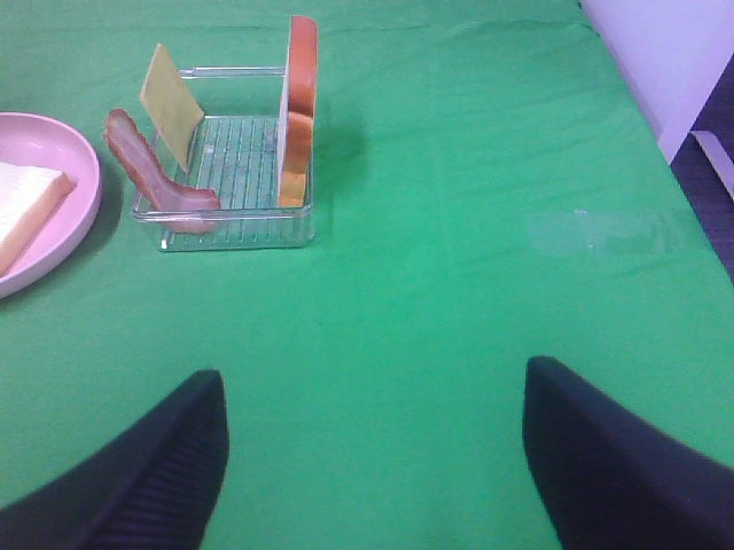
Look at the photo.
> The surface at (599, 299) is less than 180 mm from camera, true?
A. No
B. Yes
A.
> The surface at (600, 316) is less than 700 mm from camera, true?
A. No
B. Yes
B.
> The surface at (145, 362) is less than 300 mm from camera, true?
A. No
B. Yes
A.
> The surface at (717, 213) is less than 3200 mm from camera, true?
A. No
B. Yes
B.
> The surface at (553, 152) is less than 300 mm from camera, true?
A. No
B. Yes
A.
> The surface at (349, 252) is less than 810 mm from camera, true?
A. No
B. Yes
B.
